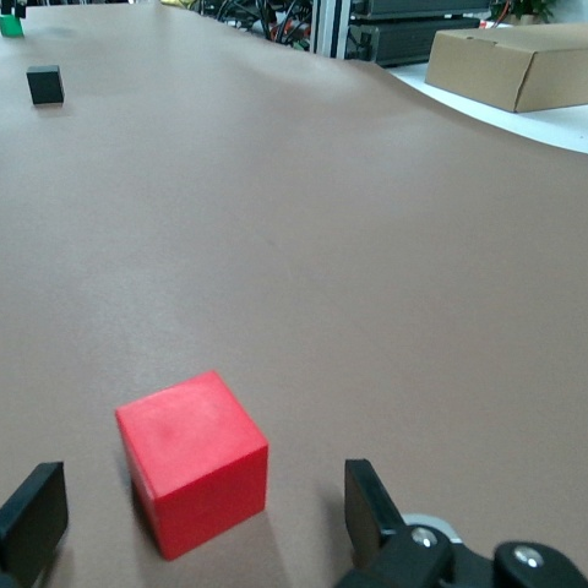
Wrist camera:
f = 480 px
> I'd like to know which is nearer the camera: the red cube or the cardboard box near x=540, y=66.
The red cube.
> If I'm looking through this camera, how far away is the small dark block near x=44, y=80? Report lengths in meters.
0.544 m.
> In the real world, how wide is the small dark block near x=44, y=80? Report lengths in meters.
0.037 m.
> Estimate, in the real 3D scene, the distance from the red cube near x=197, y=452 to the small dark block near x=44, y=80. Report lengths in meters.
0.546 m.
